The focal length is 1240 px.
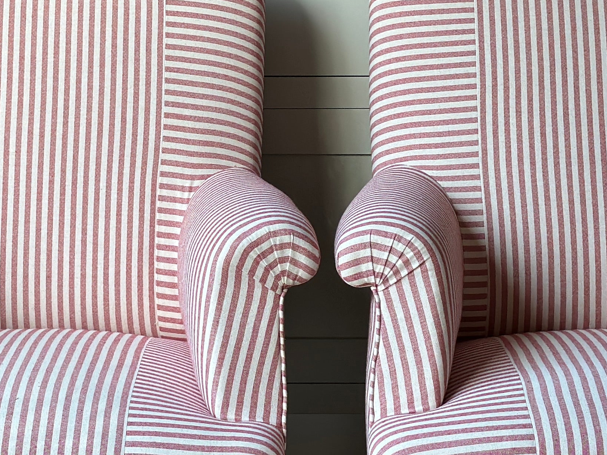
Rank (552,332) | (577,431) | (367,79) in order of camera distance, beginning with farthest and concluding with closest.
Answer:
1. (367,79)
2. (552,332)
3. (577,431)

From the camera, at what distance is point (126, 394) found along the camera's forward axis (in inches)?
58.3

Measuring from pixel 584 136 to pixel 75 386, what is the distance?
0.82 metres

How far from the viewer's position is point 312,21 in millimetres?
2041

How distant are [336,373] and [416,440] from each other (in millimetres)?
748

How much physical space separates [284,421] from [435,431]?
18 cm

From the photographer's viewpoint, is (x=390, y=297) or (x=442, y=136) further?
(x=442, y=136)

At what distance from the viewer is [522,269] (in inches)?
70.5

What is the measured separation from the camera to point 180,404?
1484mm

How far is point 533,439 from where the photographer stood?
141 centimetres

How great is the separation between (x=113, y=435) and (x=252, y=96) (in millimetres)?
638

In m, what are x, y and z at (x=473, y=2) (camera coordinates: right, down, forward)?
(0.25, -0.34, 1.85)

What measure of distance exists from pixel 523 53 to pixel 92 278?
0.71 metres

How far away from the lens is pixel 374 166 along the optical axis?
1874 mm

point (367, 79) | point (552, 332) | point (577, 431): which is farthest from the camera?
point (367, 79)

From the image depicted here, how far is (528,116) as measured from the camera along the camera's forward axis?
1819 millimetres

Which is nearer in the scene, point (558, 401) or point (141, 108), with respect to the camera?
point (558, 401)

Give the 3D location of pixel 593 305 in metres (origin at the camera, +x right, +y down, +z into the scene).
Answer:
(0.41, 0.11, 1.79)

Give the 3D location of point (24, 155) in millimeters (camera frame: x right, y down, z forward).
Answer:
(-404, -104, 1796)

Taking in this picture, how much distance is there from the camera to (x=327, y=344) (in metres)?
2.16

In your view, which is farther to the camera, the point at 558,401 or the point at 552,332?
the point at 552,332

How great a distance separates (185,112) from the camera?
182 cm

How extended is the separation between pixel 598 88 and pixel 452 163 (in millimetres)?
243
